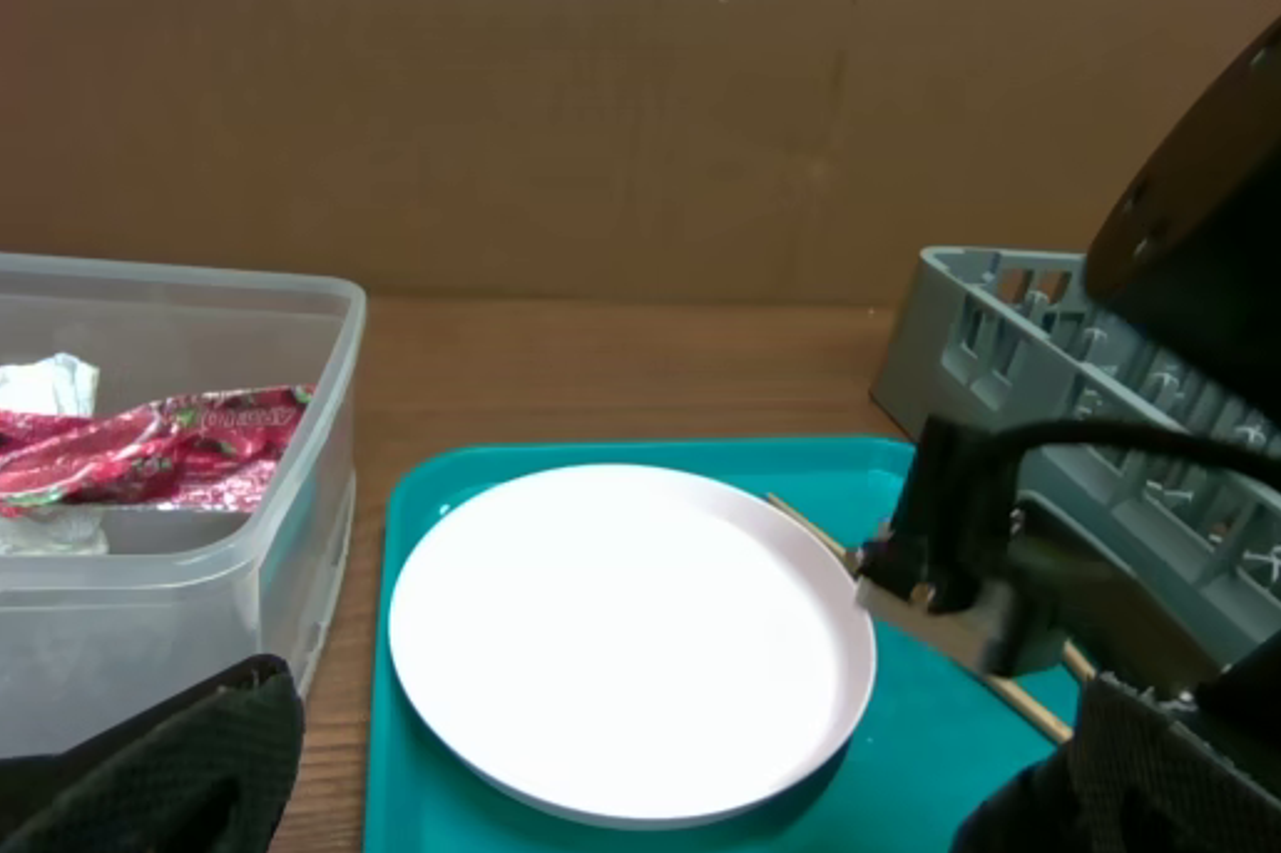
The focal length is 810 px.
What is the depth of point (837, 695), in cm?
31.0
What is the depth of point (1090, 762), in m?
0.093
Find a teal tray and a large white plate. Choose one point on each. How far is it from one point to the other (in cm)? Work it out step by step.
Teal tray: at (941, 744), depth ~ 30.5 cm
Large white plate: at (635, 647), depth ~ 32.1 cm
Difference in the image plane ~ 12.2 cm
Depth difference = 32.1 - 30.5 = 1.6 cm
Distance = sqrt(difference in the image plane**2 + depth difference**2) = sqrt(12.2**2 + 1.6**2) = 12.3 cm
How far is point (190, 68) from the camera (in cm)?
48.9
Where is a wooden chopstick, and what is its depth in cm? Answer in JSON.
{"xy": [1018, 700], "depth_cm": 32.4}
